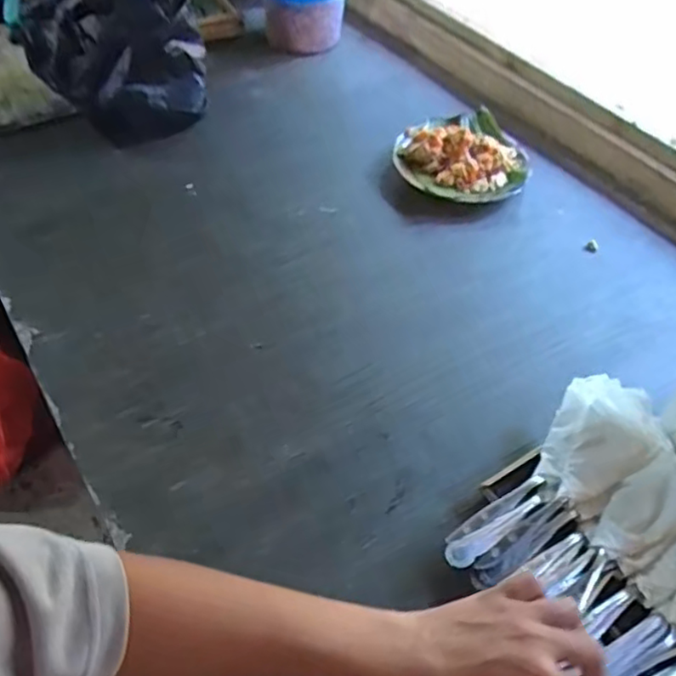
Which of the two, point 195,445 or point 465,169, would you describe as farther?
point 465,169

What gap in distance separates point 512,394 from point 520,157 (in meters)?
0.39

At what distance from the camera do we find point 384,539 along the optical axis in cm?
55.4

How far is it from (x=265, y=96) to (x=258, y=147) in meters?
0.16

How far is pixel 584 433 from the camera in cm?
58.4

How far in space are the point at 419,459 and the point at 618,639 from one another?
21.3 cm

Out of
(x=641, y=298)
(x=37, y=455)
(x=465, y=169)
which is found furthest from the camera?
(x=37, y=455)

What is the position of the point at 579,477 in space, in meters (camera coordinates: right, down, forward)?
(0.211, 0.124, 0.566)

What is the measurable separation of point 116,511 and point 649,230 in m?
0.73

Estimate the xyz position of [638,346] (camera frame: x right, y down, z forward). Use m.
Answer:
(0.335, 0.011, 0.737)

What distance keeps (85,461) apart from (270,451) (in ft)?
0.59

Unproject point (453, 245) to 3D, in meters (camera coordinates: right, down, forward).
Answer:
(0.144, -0.116, 0.817)

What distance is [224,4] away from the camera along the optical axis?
1358 mm

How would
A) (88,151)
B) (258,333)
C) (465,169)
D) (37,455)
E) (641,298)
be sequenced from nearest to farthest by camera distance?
(258,333) → (641,298) → (465,169) → (88,151) → (37,455)

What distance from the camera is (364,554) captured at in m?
0.54

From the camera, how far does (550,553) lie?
1.756 feet

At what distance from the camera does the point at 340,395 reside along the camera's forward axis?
65.0 cm

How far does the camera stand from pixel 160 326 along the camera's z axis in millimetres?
696

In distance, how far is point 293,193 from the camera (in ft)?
2.86

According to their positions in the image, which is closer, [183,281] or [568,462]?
[568,462]

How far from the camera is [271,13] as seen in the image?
1.06m

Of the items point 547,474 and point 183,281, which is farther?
point 183,281

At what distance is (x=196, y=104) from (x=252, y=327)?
0.44m
